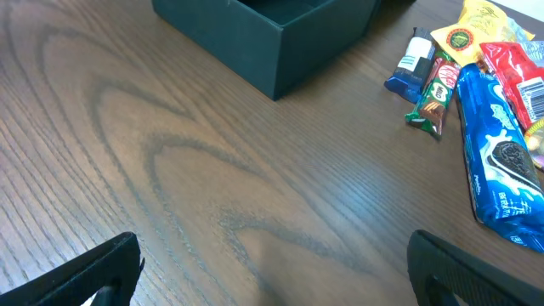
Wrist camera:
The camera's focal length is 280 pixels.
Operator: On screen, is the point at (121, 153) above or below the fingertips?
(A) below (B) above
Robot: (B)
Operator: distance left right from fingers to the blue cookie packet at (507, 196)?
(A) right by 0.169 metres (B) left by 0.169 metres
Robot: (A)
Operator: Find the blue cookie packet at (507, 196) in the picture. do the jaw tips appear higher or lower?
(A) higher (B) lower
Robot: (B)
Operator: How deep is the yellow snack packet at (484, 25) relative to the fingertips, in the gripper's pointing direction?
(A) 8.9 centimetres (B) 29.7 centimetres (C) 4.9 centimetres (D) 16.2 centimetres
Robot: (B)
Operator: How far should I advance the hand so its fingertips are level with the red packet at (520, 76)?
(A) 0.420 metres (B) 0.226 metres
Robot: (B)
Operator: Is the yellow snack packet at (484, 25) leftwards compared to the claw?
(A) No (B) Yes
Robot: (A)
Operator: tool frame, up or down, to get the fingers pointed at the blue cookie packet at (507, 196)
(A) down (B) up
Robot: (A)
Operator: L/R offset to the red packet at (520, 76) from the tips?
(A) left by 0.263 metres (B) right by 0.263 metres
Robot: (B)
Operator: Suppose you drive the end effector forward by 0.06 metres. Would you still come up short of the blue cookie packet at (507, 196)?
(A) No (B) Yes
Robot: (B)
